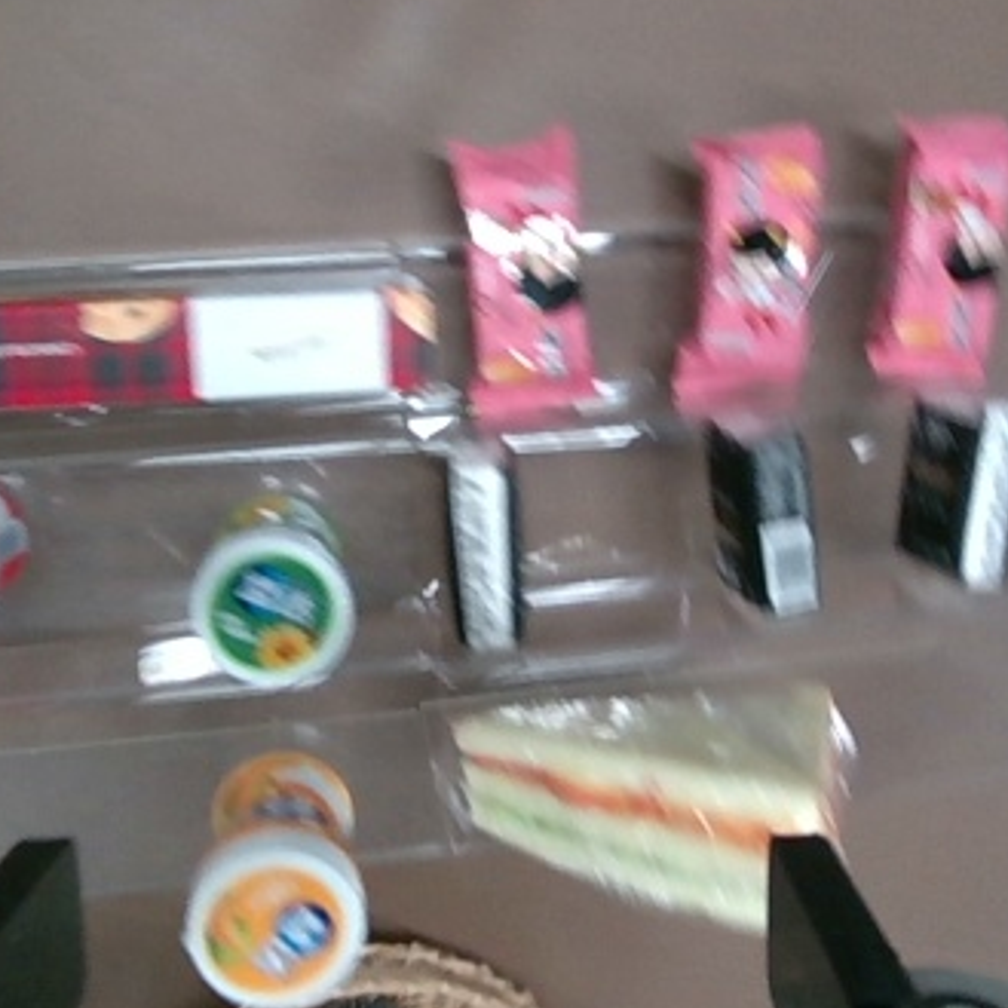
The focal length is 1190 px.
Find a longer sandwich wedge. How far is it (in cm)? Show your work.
Position in the image: (651, 785)
Opposite edges: (647, 694), (662, 908)
Size in pixels = √((662 − 647)² + (908 − 694)²) = 215 px
Real size ≈ 7.7 cm
Distance = focal length × real size ÷ size in pixels = 1190 × 7.7 ÷ 215 = 42.6 cm
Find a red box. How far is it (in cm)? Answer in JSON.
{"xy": [114, 350], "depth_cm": 45.4}
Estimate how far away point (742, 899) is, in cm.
38.9
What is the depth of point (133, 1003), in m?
0.609
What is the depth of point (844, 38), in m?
0.596
